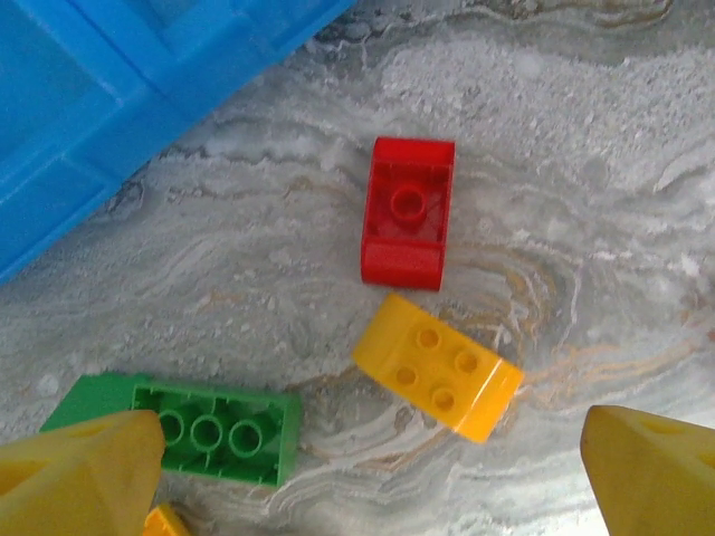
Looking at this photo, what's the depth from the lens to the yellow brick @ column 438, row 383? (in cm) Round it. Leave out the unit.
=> 16
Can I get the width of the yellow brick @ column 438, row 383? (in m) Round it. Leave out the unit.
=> 0.03
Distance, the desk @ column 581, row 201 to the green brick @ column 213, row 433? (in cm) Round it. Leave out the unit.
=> 18
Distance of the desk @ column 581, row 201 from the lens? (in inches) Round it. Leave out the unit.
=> 7
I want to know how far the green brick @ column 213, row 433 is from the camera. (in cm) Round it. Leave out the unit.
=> 17
